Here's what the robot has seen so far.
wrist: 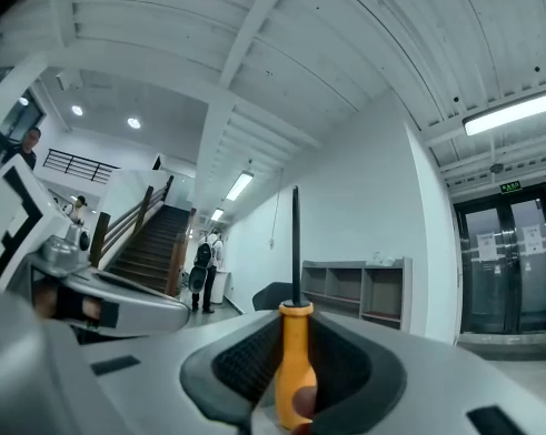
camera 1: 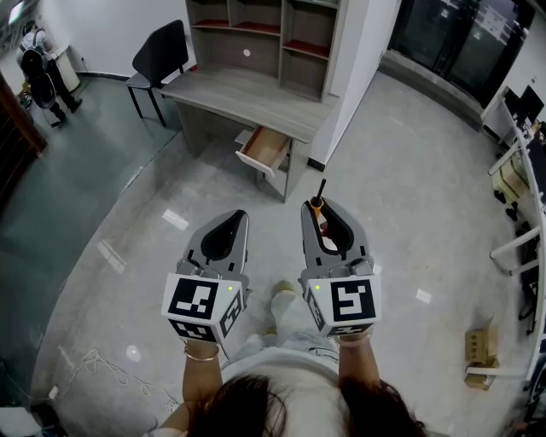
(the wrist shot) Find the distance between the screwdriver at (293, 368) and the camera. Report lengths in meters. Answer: 0.087
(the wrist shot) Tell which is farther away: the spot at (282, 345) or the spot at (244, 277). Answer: spot at (244, 277)
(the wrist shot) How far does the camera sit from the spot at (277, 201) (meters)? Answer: 2.571
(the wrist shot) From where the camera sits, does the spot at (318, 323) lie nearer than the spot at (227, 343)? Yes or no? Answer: No
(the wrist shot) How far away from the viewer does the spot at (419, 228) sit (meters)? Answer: 0.724
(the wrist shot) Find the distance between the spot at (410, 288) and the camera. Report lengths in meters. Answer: 0.653
